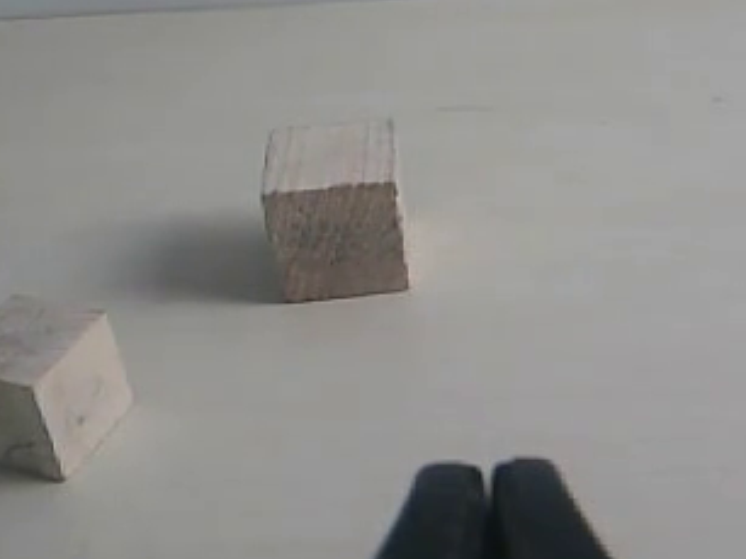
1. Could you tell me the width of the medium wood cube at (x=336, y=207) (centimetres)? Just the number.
5.1
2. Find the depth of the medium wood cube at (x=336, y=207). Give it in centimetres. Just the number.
43.1
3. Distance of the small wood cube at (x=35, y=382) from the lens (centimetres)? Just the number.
36.4
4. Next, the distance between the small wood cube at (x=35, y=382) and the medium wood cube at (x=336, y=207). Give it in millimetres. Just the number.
120
